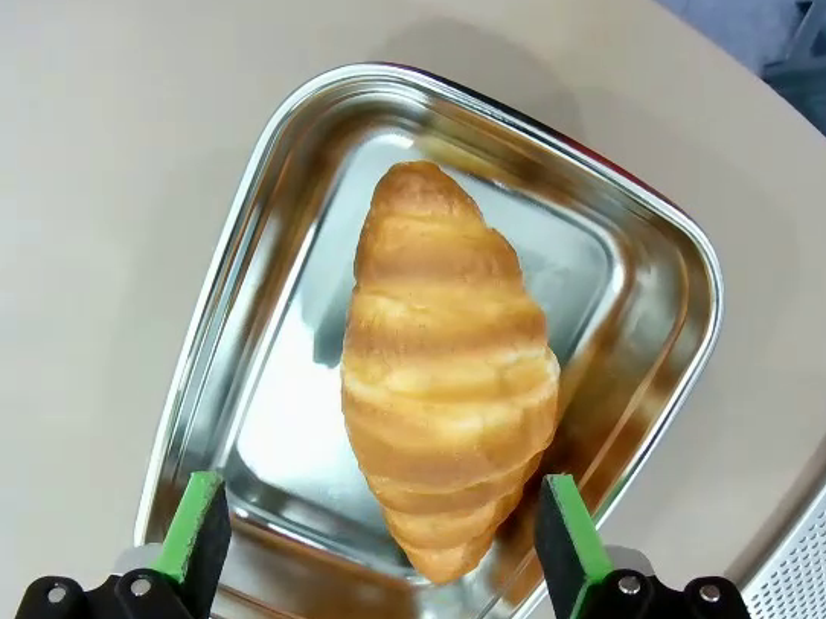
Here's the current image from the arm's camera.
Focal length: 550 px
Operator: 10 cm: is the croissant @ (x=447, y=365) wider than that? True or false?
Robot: False.
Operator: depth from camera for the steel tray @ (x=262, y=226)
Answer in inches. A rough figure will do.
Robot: 6 in.
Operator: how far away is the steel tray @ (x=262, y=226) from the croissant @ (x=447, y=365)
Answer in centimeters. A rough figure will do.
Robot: 6 cm.
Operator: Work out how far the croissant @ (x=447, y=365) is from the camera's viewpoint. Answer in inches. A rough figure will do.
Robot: 6 in.
